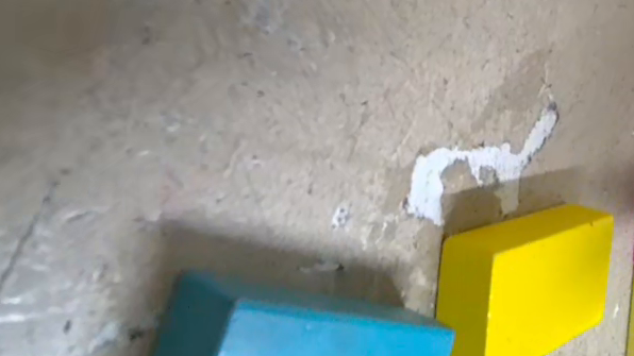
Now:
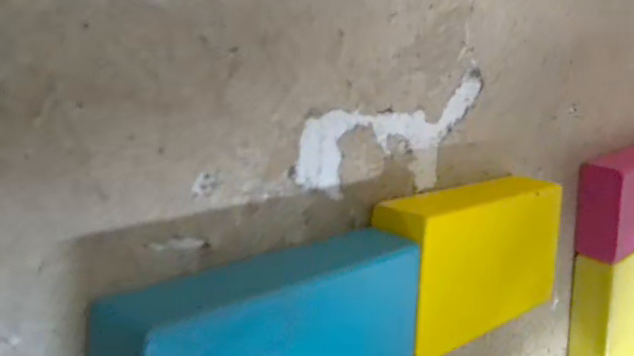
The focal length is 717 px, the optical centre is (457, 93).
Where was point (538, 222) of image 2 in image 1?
[598, 246]
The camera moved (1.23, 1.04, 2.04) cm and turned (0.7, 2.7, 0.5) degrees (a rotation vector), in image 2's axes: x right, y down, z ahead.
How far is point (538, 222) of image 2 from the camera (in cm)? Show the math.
Same point in image 1: (598, 246)
Lens distortion: small, but non-square pixels can throw off triangulation
Depth by eye ~ 18.2 cm
